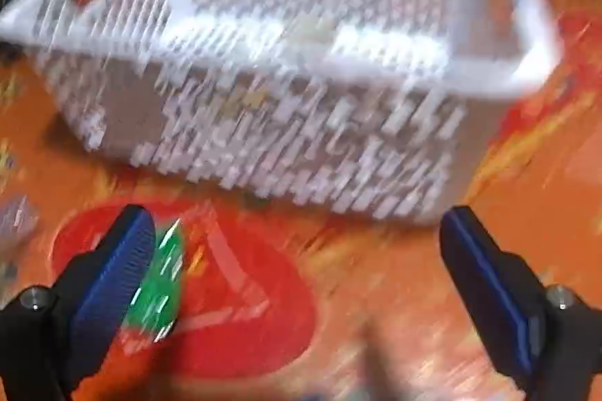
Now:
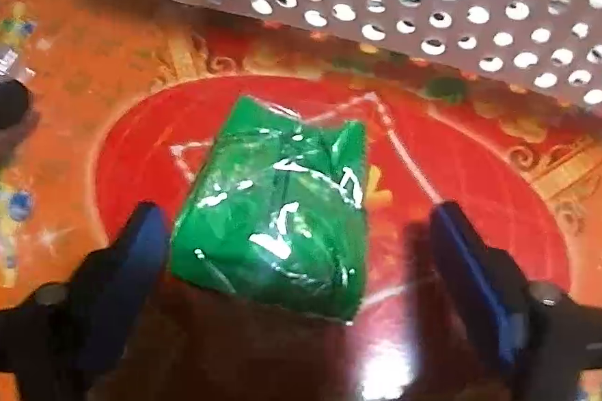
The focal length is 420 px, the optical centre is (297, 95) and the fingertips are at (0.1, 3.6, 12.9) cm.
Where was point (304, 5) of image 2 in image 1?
[159, 149]
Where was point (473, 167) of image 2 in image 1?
[258, 254]
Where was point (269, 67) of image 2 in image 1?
[149, 191]
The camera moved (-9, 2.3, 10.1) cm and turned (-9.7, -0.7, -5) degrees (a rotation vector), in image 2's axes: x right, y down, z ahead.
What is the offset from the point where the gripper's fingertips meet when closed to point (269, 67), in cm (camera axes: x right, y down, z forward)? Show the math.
In image 1: (149, 191)
Lens distortion: too large to triangulate
Estimated depth ≈ 17.6 cm
Right of the camera = (x - centre x) × depth / focal length = (269 - 297) × 17.6 / 420 = -1.2 cm
Down from the camera = (y - centre y) × depth / focal length = (67 - 95) × 17.6 / 420 = -1.2 cm
From the fingertips = (right, down, depth) - fingertips = (-1.2, -1.2, 17.6) - (0.1, 3.6, 12.9) = (-1.3, -4.8, 4.7) cm
If I closed now, would that point be between the fingertips? no
